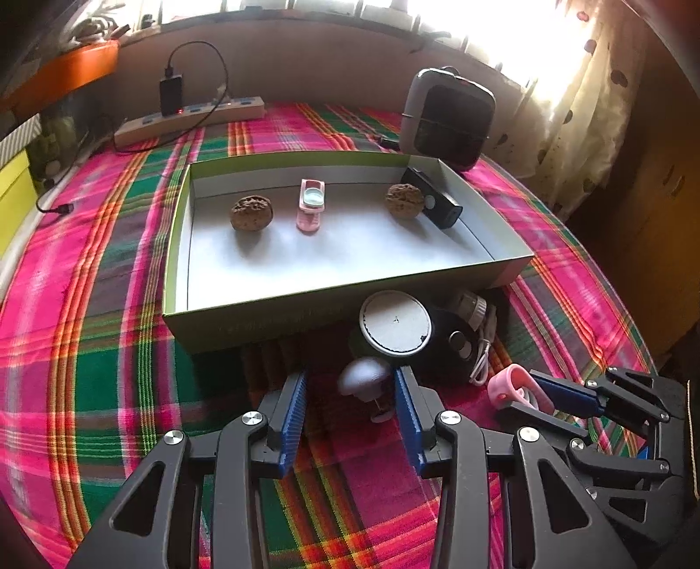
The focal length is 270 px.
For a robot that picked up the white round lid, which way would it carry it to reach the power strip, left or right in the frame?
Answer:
Left.
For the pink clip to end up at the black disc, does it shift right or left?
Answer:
Right.
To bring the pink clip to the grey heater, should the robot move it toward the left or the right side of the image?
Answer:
Right.
